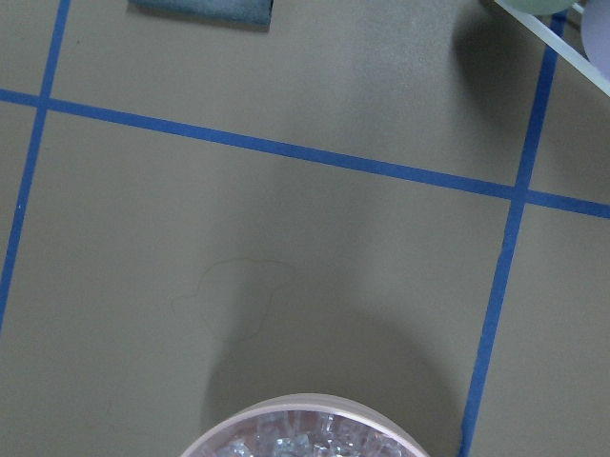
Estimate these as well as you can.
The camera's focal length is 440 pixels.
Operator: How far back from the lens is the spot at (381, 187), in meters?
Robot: 0.343m
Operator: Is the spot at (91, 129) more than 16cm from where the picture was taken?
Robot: yes
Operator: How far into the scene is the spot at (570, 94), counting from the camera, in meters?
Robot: 0.325m
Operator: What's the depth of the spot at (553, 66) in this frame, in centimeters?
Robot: 32.7cm
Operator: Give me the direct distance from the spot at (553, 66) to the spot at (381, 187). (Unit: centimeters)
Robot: 15.4cm
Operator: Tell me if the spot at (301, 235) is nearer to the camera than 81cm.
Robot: yes
